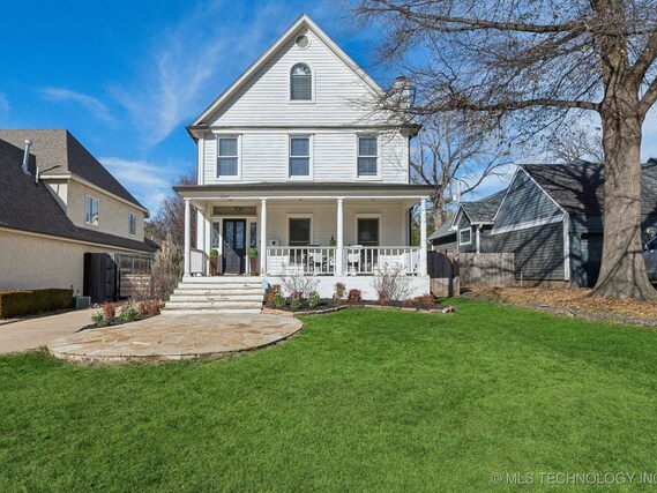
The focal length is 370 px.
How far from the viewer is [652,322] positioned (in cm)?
690

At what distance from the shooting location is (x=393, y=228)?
45.1ft

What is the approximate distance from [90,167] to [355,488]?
19.6 m

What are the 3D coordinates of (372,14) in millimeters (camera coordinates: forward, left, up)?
(9757, -1171, 6182)

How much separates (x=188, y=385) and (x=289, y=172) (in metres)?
10.4

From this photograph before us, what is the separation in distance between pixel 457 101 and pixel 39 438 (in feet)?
33.9

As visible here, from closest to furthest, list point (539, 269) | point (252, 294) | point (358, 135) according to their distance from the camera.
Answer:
point (252, 294), point (358, 135), point (539, 269)

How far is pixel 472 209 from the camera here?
22.4 m

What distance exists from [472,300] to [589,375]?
7.54m

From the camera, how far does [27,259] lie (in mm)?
11577

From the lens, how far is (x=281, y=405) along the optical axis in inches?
141

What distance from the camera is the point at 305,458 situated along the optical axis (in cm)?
267

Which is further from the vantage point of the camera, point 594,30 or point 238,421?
point 594,30

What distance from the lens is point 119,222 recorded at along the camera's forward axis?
1868cm

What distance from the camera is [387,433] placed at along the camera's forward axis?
3014mm

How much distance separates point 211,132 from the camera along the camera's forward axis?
1360 centimetres

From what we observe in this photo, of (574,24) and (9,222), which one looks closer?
(574,24)

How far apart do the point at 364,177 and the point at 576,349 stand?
30.7 ft

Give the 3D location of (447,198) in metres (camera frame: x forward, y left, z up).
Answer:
(30.36, -9.88, 4.02)

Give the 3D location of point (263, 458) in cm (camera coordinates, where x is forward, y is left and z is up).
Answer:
(268, 47, -155)

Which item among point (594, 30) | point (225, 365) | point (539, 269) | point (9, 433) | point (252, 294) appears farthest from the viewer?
point (539, 269)

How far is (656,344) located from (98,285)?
16.7 m

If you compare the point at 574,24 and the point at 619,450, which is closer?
the point at 619,450
